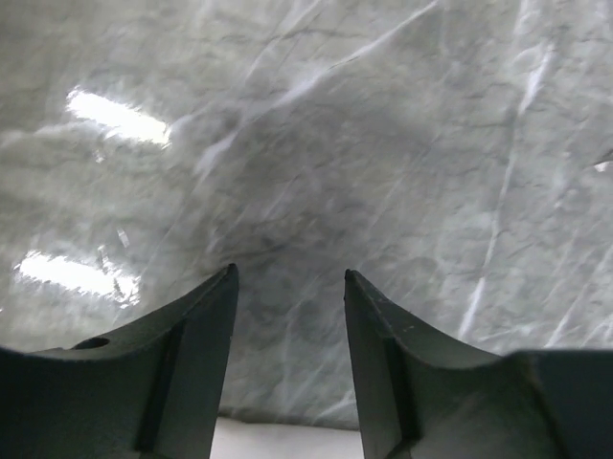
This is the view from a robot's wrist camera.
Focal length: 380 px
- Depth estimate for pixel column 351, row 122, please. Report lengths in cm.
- 15.0 cm
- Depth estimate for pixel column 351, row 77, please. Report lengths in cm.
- 14.6 cm
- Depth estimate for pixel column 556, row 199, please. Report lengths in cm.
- 18.4 cm
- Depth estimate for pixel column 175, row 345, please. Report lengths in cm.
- 8.1 cm
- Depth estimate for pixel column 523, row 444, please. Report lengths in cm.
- 3.3 cm
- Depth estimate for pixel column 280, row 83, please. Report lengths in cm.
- 14.0 cm
